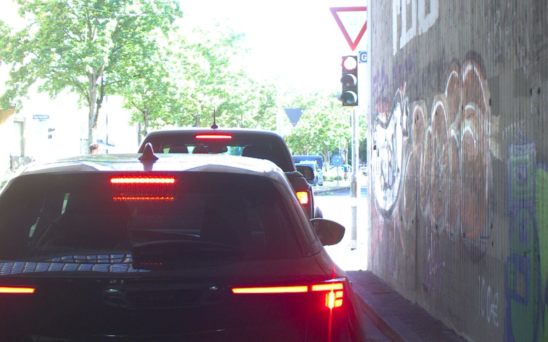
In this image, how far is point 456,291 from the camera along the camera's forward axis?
34.0 feet

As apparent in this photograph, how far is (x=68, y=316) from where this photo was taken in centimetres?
429

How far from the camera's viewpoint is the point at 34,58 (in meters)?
55.3

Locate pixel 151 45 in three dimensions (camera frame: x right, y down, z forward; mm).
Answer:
(-5676, -5775, 56424)

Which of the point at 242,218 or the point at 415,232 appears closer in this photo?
the point at 242,218

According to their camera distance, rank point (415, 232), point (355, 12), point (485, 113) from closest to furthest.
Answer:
point (485, 113) → point (415, 232) → point (355, 12)

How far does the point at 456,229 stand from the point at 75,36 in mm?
51451

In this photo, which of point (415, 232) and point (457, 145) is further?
point (415, 232)

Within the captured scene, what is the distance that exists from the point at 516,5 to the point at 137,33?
52323mm

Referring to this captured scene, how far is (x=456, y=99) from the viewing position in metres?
10.3

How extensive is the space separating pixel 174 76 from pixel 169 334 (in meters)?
56.6

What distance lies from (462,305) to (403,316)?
4.61 ft

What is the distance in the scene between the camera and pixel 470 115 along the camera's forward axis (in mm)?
9736

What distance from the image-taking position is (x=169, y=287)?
428cm

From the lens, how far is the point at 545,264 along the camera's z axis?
7.37m

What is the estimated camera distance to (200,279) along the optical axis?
434cm

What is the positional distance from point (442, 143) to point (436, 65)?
0.78 metres

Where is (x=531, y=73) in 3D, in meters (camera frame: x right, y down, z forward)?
(1.62, -0.61, 7.69)

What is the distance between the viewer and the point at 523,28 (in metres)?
7.93

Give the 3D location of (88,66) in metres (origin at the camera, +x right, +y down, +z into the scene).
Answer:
(-8.85, -4.96, 58.35)

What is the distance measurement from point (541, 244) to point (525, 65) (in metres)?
1.17

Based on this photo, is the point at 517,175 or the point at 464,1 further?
the point at 464,1

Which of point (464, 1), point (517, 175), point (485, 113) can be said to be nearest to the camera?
point (517, 175)
